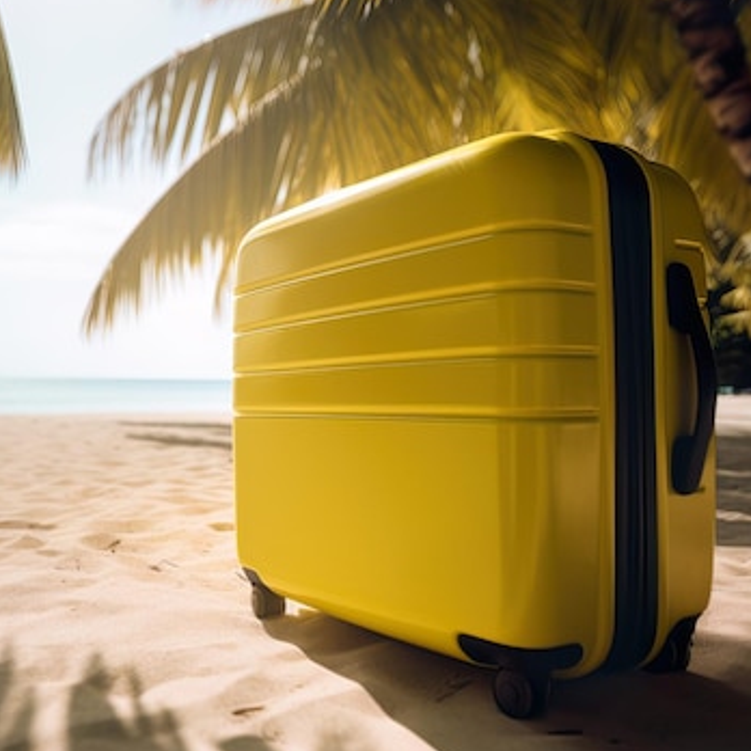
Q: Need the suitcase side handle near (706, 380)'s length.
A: roughly 175 millimeters
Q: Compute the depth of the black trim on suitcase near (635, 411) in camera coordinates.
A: roughly 673 millimeters
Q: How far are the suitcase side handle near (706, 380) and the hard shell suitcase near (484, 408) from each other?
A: roughly 173 millimeters
